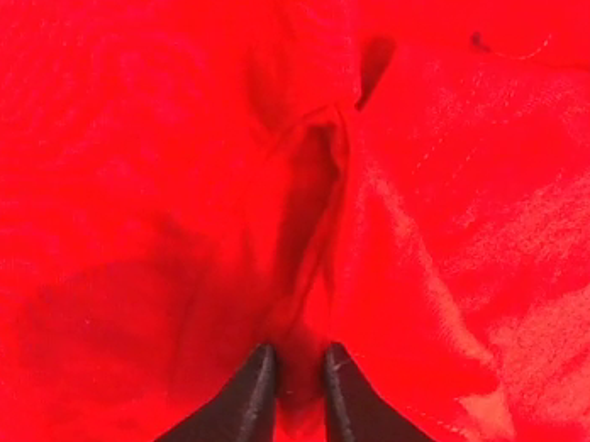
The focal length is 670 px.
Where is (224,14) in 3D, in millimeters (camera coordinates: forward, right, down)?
(112, -12, -34)

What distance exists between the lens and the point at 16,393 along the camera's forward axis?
0.452 feet

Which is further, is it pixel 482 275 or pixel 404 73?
pixel 482 275

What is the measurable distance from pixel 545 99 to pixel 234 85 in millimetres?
56

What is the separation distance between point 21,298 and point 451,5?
98mm

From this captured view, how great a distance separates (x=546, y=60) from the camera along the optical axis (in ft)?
0.426

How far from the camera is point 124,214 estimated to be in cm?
12.4

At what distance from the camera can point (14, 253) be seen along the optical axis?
123 mm

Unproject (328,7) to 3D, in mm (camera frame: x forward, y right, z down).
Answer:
(112, 5, -35)

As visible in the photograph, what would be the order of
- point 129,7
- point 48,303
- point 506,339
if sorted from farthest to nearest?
point 506,339 > point 48,303 > point 129,7

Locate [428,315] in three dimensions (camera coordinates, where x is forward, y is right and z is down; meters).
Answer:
(0.139, 0.028, 0.020)

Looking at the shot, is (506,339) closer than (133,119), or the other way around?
(133,119)

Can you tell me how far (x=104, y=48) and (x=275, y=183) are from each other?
0.124 feet

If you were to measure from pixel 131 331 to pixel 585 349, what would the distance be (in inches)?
4.42

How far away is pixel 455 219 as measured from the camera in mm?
136

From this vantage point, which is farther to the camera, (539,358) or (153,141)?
(539,358)

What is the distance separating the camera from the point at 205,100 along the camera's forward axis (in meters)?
0.117

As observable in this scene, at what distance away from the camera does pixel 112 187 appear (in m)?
0.121

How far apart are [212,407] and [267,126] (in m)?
0.051

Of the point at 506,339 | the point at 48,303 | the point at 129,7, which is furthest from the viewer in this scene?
the point at 506,339

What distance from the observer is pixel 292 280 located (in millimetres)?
133

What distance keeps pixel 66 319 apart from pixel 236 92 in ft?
0.185

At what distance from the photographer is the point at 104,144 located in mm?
117
